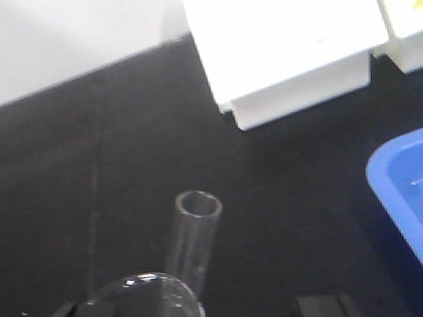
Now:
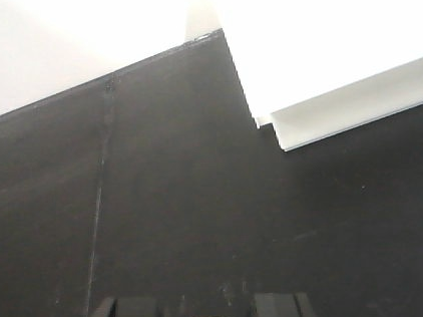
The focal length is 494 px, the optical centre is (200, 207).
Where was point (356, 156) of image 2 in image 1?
[294, 133]
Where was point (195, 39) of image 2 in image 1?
[169, 39]
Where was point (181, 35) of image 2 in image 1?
[157, 36]
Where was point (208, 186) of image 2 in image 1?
[184, 158]
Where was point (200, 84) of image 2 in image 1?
[175, 78]
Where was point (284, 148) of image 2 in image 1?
[242, 129]
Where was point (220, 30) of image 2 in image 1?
[189, 32]
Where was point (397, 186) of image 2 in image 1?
[321, 153]
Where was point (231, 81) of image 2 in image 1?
[200, 76]
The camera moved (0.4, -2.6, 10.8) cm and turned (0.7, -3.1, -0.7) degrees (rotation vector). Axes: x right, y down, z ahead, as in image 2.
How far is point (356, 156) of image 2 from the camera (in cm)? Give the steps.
In image 1: (294, 133)
Lens distortion: small
With the camera's turn undone = (294, 133) rotated by (-0.7, 3.1, 0.7) degrees = (323, 140)
Parallax in x = 323 - 356 = -33 px
Pixels from centre = 323 - 200 = 123 px
Depth = (focal length · move right - pixels from centre · move ahead) / parallax = (494 · 0.4 - 123 · 10.8) / (-33) = (197.6 - 1328.4) / (-33) = -1130.8 / (-33) = 34.3 cm
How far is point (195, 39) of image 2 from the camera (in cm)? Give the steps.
In image 1: (169, 39)
Lens distortion: small
With the camera's turn undone = (169, 39) rotated by (-0.7, 3.1, 0.7) degrees = (198, 46)
Parallax in y = 46 - 39 = 7 px, too small to triangulate
Estimated depth ≈ 57.5 cm
